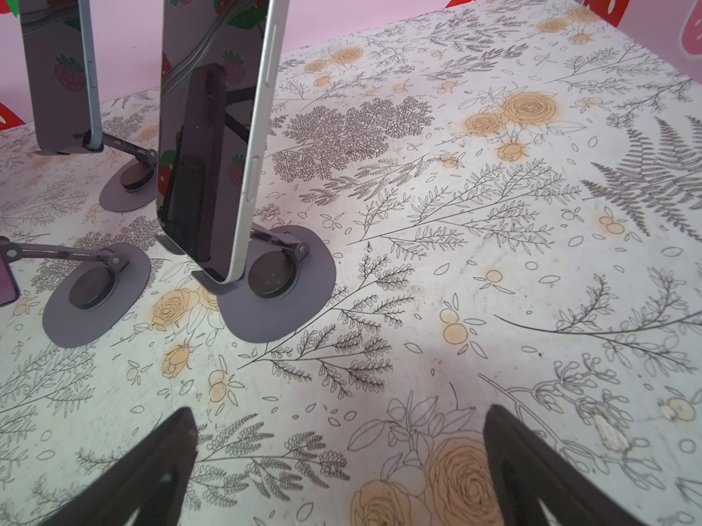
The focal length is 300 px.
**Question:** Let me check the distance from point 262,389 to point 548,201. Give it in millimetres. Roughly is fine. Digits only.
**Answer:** 214

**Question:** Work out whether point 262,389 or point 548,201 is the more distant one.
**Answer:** point 548,201

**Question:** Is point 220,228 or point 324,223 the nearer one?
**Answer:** point 220,228

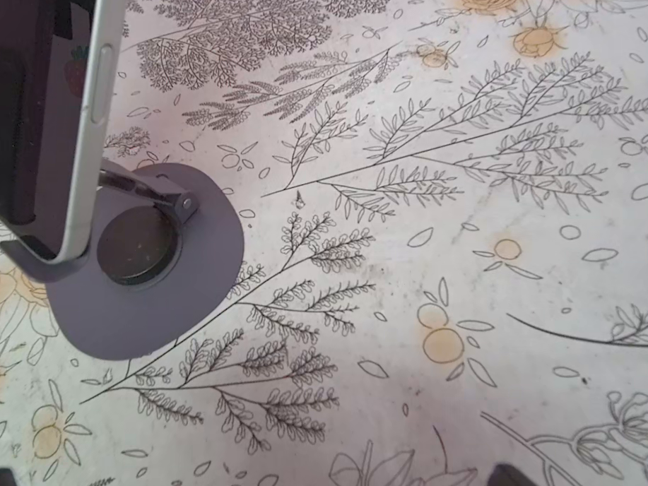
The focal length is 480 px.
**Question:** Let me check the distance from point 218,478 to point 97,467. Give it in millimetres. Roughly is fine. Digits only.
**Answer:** 42

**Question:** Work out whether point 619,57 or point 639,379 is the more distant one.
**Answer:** point 619,57

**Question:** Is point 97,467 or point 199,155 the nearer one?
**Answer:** point 97,467

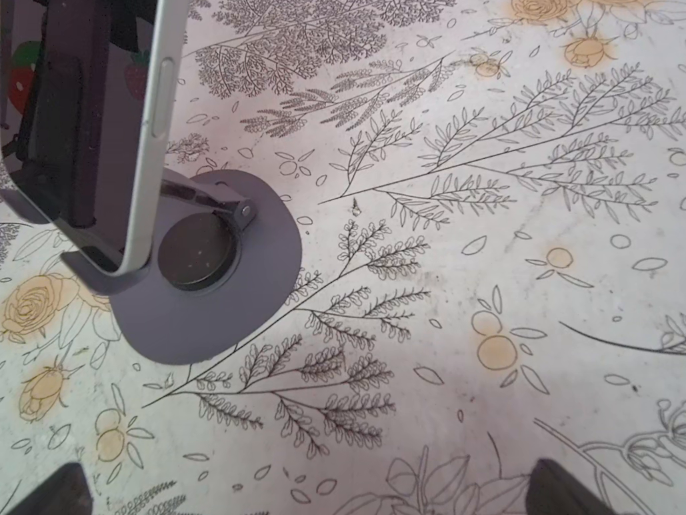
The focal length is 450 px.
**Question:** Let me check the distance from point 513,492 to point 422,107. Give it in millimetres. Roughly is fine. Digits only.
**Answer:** 151

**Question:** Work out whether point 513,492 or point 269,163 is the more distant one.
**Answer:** point 269,163

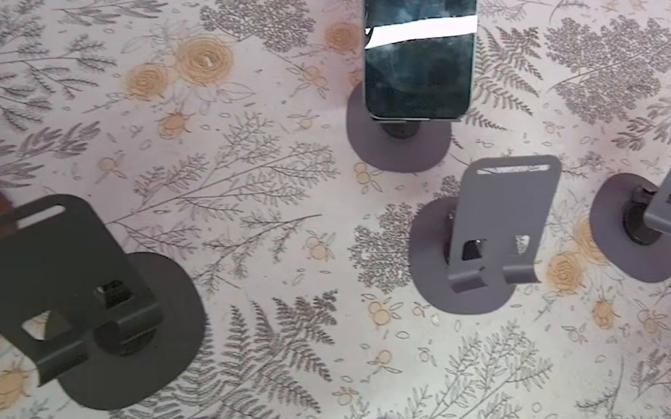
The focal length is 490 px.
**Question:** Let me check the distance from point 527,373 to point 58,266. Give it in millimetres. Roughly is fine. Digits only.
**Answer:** 272

